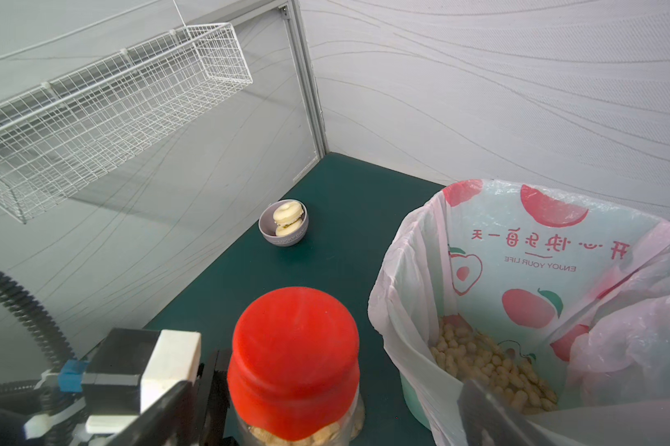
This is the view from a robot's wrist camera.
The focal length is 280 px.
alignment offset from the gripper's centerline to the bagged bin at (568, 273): right: 25.7 centimeters; down: 7.4 centimeters
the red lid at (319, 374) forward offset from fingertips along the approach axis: 2.2 centimeters
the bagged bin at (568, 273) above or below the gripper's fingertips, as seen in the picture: above
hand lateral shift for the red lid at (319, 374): left: 0.3 centimeters
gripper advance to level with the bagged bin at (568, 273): 18.7 centimeters
